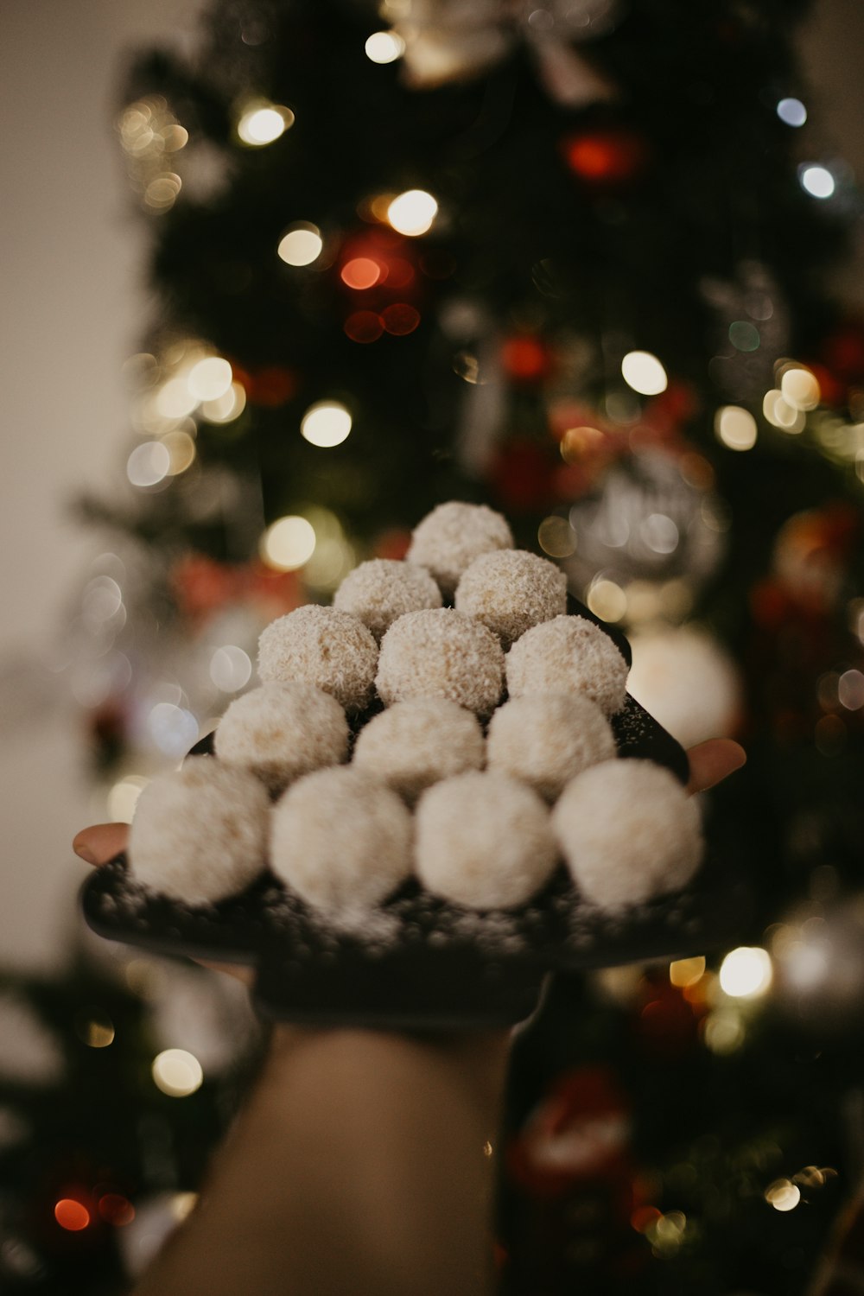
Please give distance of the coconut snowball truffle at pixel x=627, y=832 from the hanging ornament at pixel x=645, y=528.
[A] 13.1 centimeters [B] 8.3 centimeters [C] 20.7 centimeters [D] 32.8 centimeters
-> C
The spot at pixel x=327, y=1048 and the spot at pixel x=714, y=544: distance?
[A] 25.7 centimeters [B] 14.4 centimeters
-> A
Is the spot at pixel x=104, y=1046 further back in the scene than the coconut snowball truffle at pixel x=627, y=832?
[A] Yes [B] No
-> A
